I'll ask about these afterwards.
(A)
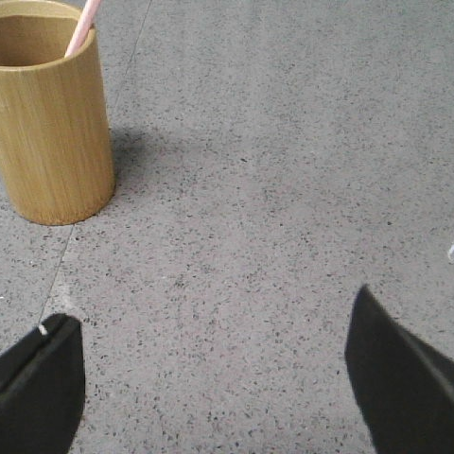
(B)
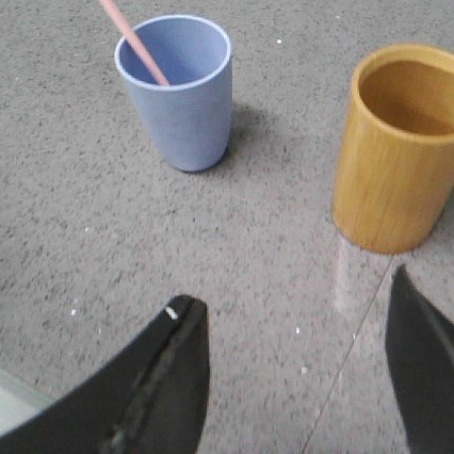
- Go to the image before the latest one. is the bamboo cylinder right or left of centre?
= left
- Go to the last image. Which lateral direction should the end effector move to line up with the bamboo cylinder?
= right
